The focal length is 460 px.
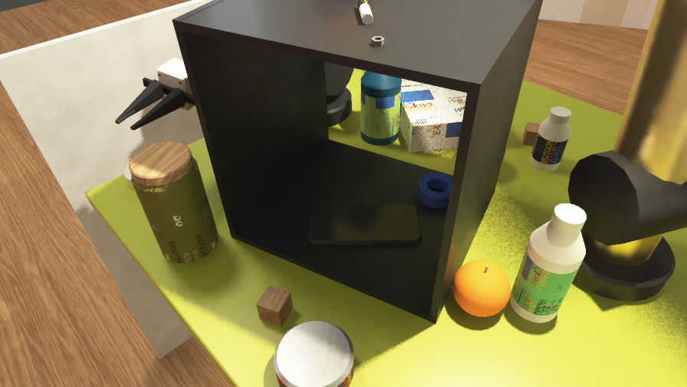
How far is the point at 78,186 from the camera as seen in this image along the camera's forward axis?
1.00m

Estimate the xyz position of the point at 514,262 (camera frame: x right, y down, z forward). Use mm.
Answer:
(228, 92, 609)

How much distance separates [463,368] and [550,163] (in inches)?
15.55

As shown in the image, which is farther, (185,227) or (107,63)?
(107,63)

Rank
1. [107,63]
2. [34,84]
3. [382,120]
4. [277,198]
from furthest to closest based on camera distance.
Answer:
[107,63] → [34,84] → [382,120] → [277,198]

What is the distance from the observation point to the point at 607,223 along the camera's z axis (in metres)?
0.51

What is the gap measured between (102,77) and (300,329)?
0.73 m

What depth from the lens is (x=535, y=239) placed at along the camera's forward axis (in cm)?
48.8

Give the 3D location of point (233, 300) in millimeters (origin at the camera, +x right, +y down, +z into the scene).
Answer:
(-138, 135, 575)

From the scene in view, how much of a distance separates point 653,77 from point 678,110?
0.04 meters

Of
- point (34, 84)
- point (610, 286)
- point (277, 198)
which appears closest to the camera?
point (610, 286)

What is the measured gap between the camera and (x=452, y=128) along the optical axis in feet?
2.54

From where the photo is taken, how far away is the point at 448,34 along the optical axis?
16.06 inches

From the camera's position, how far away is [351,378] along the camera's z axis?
484 millimetres

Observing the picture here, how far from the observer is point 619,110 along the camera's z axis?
248.2cm

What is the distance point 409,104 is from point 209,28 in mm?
451

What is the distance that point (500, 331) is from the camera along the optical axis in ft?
1.75

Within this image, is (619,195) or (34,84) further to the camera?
(34,84)

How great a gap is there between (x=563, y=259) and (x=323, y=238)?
0.30 meters

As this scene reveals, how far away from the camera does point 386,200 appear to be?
0.69 metres

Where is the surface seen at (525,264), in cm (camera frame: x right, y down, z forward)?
(20.3, 7.9, 50.9)

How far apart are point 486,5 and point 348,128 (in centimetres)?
43.1
